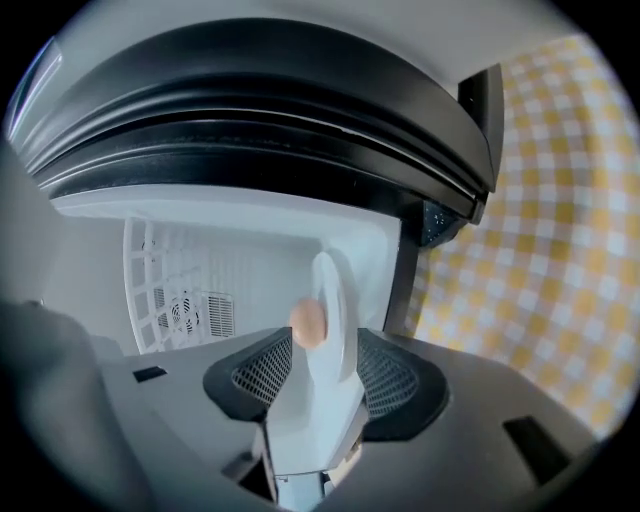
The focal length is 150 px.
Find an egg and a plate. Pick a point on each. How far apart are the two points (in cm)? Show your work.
Egg: pixel (308, 323), depth ~ 15.1 cm
Plate: pixel (329, 299), depth ~ 15.0 cm
Difference across the image ~ 3.5 cm
Depth difference = 15.1 - 15.0 = 0.1 cm
Distance = sqrt(difference across the image**2 + depth difference**2) = sqrt(3.5**2 + 0.1**2) = 3.5 cm
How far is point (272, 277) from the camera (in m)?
0.280
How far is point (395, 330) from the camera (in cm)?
9.8
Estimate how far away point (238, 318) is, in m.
0.268
